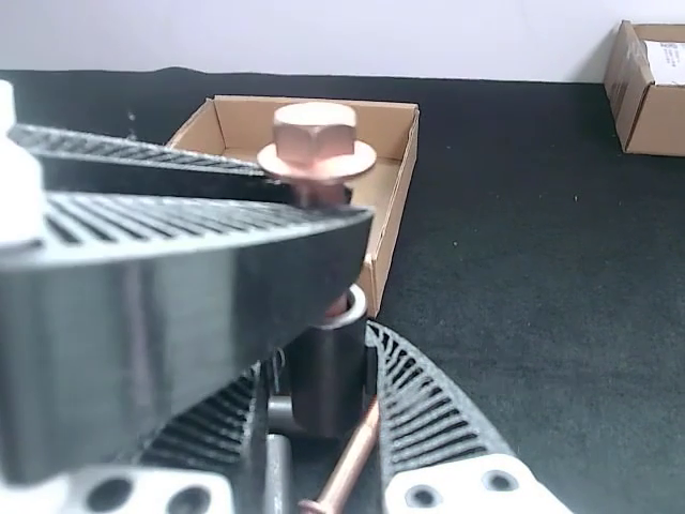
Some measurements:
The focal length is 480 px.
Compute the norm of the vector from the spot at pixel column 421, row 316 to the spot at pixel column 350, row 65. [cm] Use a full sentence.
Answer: The actual distance between the spot at pixel column 421, row 316 and the spot at pixel column 350, row 65 is close to 29.3 cm.
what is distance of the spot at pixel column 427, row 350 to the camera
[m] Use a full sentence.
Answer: The spot at pixel column 427, row 350 is at a depth of 0.245 m.
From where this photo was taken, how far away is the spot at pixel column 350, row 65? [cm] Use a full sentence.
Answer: Along the camera's viewing axis, the spot at pixel column 350, row 65 is 46.3 cm out.
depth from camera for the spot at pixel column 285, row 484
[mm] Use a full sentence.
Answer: In camera coordinates, the spot at pixel column 285, row 484 has a depth of 196 mm.
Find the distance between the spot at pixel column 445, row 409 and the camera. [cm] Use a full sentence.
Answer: The spot at pixel column 445, row 409 has a depth from the camera of 9.3 cm.
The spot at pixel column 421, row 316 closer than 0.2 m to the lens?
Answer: No.
